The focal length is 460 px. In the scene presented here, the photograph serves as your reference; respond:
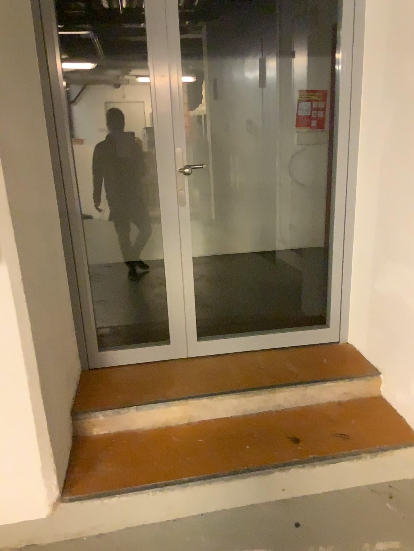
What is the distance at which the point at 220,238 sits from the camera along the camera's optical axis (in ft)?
15.5

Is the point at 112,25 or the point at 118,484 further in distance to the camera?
the point at 112,25

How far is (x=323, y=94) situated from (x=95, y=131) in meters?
2.94

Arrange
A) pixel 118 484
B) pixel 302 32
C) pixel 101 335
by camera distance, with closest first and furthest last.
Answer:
pixel 118 484 → pixel 101 335 → pixel 302 32

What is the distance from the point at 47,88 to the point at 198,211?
2581 mm

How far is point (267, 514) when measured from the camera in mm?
1854

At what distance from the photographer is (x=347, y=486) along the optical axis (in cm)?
197

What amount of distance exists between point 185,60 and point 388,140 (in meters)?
2.67

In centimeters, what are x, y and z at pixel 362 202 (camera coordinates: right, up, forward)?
(79, 34, 232)

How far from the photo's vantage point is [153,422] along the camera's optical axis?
2.17 metres

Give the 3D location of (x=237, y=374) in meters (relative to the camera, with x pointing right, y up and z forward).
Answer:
(0.16, -0.55, 2.39)

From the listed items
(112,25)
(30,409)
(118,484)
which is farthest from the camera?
(112,25)

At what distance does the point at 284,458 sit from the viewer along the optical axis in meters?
1.94

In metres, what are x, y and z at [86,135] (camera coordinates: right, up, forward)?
(-0.60, 0.67, 2.27)

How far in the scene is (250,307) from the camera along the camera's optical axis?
10.6ft

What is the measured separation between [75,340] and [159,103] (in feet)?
4.17

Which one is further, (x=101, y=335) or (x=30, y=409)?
(x=101, y=335)

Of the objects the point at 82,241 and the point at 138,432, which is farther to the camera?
the point at 82,241

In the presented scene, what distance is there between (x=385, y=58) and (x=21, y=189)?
1.64 m

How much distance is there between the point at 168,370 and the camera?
248 cm

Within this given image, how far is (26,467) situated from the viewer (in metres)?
1.69

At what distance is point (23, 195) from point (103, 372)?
1.21 m

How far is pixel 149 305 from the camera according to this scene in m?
3.50
